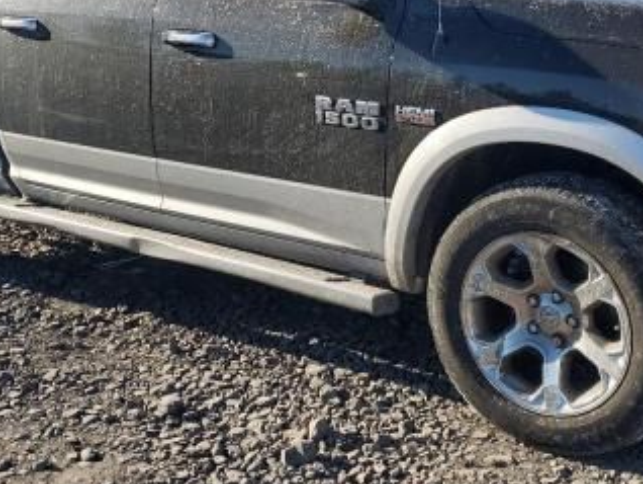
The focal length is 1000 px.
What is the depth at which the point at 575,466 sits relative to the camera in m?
3.17

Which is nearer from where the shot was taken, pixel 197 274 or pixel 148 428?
pixel 148 428

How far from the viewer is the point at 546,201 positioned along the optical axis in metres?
3.02

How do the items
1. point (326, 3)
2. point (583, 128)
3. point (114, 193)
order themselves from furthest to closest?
point (114, 193) → point (326, 3) → point (583, 128)

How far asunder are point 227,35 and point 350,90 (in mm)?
605

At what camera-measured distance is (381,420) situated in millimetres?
3518

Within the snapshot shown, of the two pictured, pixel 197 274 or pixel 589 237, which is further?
pixel 197 274

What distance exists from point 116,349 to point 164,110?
39.3 inches

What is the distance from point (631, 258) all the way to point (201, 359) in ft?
6.10

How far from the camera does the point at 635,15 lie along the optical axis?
2.91 meters

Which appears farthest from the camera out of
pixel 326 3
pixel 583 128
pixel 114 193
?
pixel 114 193

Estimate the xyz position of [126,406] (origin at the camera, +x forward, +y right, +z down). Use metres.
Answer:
(3.69, -0.69, 0.58)

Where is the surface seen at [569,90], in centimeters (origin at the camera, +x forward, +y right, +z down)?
(295, 75, -46)

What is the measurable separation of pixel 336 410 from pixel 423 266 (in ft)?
1.95

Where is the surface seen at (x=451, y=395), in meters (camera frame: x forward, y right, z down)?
(3.69, 0.48, 0.56)

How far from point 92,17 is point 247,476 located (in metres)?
2.06

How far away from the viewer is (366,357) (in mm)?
4023

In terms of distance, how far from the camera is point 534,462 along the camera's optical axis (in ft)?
10.5

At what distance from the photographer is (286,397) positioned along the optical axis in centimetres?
369

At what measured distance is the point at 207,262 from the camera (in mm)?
3890

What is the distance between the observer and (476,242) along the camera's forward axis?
321 cm

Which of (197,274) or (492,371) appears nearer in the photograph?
(492,371)

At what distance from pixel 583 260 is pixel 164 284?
2459 millimetres
